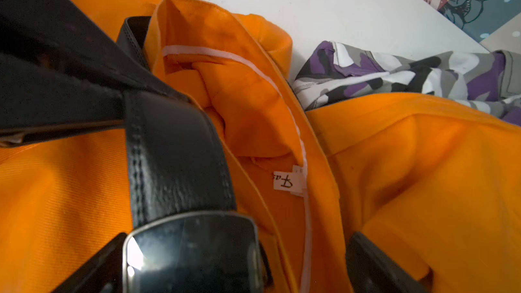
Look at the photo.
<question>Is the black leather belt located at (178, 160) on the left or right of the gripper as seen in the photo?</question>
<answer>left</answer>
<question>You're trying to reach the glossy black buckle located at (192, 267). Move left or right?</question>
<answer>left</answer>
